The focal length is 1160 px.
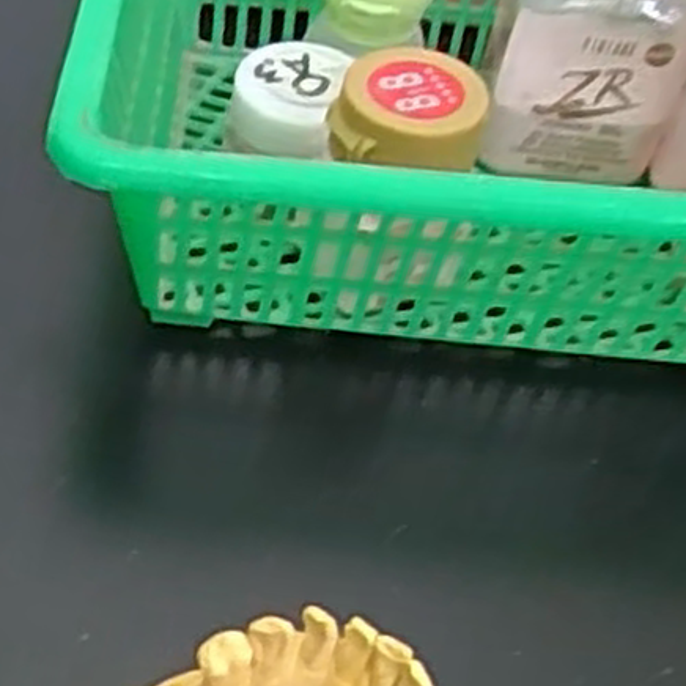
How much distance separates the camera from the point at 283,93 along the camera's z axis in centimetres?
26.7

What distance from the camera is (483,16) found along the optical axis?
0.319m

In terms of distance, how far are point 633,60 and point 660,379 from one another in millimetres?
69

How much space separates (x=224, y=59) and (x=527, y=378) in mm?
119

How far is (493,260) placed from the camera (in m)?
0.237

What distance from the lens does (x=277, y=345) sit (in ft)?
0.858

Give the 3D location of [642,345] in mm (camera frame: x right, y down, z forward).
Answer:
(63, 2, 266)

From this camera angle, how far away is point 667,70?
0.275 metres

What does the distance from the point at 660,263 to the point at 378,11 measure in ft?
0.293

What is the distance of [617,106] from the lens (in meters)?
0.282

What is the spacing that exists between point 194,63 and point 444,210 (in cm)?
12.7

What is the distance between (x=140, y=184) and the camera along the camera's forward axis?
0.205 m

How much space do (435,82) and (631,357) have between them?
75 mm

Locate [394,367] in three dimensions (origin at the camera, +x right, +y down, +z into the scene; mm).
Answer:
(11, 6, 265)

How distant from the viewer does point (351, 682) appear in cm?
17.2

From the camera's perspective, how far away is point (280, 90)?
0.878 ft

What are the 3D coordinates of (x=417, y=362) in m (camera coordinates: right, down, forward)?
(0.016, 0.005, 0.266)
